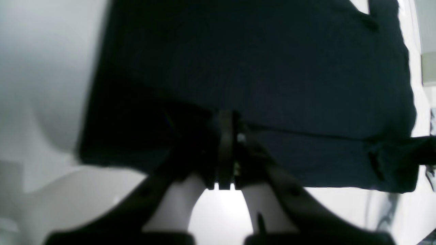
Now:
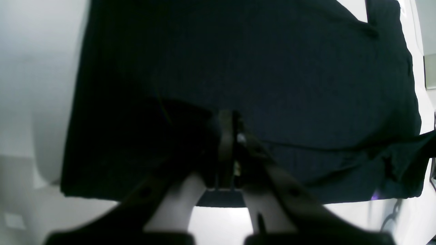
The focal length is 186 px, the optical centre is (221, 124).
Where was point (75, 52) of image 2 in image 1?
[100, 9]
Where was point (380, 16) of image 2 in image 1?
[380, 11]
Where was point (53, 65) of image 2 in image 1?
[80, 19]
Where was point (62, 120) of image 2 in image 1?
[86, 71]
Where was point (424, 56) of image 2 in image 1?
[422, 55]
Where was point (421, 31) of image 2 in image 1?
[419, 30]
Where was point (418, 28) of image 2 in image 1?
[416, 27]
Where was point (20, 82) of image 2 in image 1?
[50, 30]
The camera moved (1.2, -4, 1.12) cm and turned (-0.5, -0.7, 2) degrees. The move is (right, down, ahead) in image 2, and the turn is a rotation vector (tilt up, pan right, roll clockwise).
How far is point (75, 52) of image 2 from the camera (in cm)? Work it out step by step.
Match in image 1: (100, 9)
Lens distortion: small
Corrected for the turn = (100, 9) rotated by (0.5, 0.7, -2) degrees = (99, 12)
Parallax in y = 12 − 52 = -40 px
Pixels from centre = 12 − 124 = -112 px
Depth = (focal length × move down − pixels from centre × move ahead) / parallax = (186 × (-4) − (-112) × 1.12) / (-40) = (-744 − (-125.44)) / (-40) = -618.56 / (-40) = 15.5 cm
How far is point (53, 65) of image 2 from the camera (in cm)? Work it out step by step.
Match in image 1: (80, 19)
Lens distortion: small
Corrected for the turn = (80, 19) rotated by (0.5, 0.7, -2) degrees = (79, 23)
Parallax in y = 23 − 65 = -42 px
Pixels from centre = 23 − 124 = -101 px
Depth = (focal length × move down − pixels from centre × move ahead) / parallax = (186 × (-4) − (-101) × 1.12) / (-42) = (-744 − (-113.12)) / (-42) = -630.88 / (-42) = 15.0 cm
